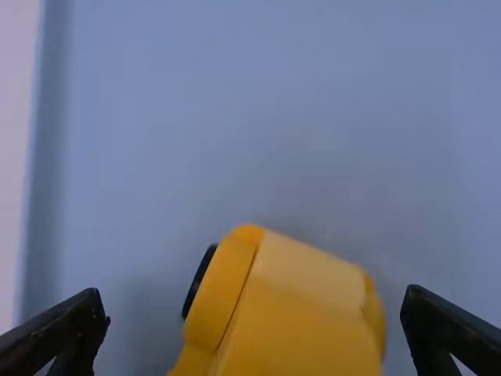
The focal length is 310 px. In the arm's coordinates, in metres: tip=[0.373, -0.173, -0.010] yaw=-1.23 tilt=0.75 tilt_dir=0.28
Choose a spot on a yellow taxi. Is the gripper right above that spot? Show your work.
Yellow taxi: pixel (298, 314)
Where the gripper would land: (253, 304)
Error right in the image ~ 0.011 m
Error up in the image ~ -0.002 m
Image right, in the arm's axes = (cos(yaw), sin(yaw)) = (cos(-1.23), sin(-1.23)) = (0.334, -0.942)
Image up, in the arm's axes = (-sin(yaw), cos(yaw)) = (0.942, 0.334)
Move = error right * image right + error up * image up = 0.011 * (0.334, -0.942) + (-0.002) * (0.942, 0.334) = (0.002, -0.011) m
Goal = tip + move = (0.373, -0.173) + (0.002, -0.011) = (0.375, -0.184) m
Length of the move = sqrt(0.002**2 + (-0.011)**2) = 0.011 m
Lined up (within 0.02 m)? 0.011 < 0.02, so yes
